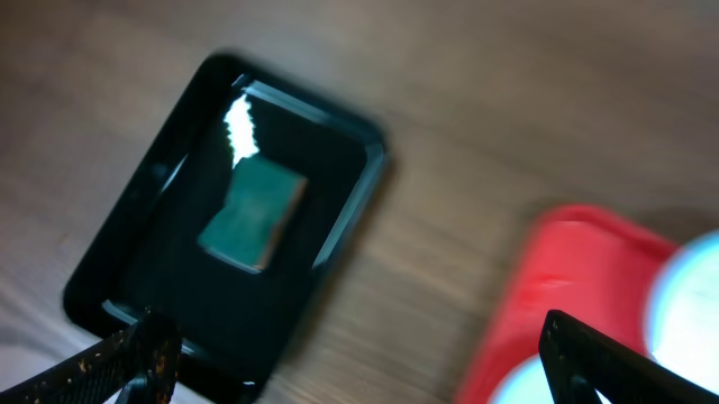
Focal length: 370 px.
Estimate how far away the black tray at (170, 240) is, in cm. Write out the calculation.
Actual size: about 20.0 cm
Edge pixels: (134, 172), (322, 280)
Size in the image = sqrt((322 - 134)^2 + (280 - 172)^2) = 217 px
Depth = focal length * actual size / size in the image = 370 * 20.0 / 217 = 34.1 cm
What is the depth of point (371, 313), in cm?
33.8
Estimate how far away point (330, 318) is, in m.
0.337
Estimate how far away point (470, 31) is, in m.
0.387
